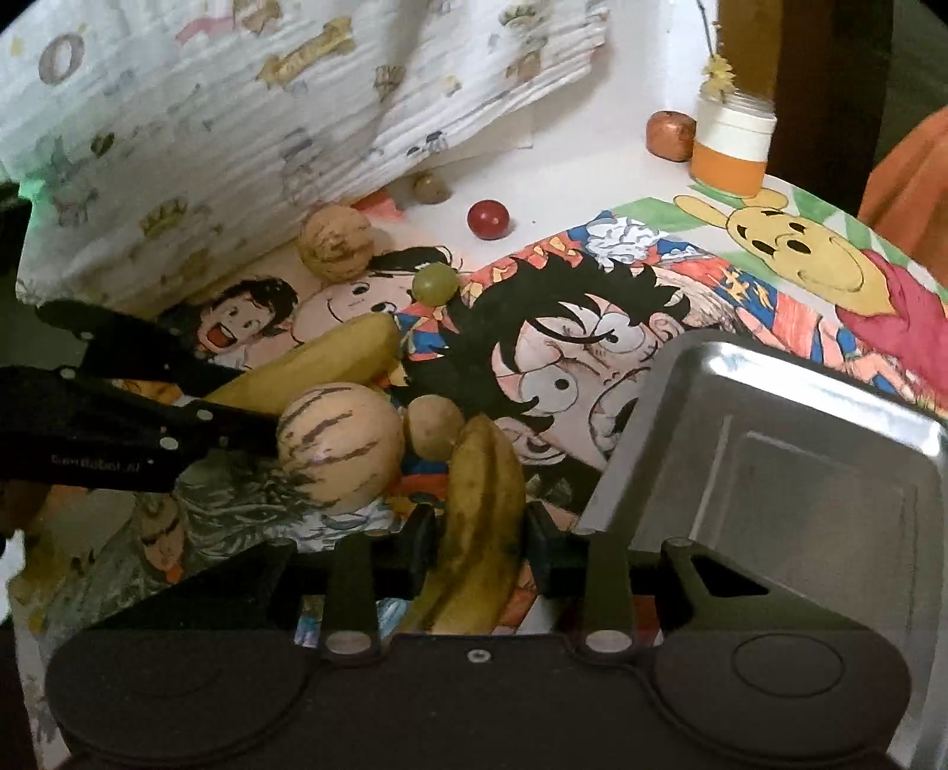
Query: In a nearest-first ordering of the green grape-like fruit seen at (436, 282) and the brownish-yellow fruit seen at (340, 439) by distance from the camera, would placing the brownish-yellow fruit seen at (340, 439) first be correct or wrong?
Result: Correct.
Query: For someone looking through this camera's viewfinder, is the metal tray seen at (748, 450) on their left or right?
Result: Right.
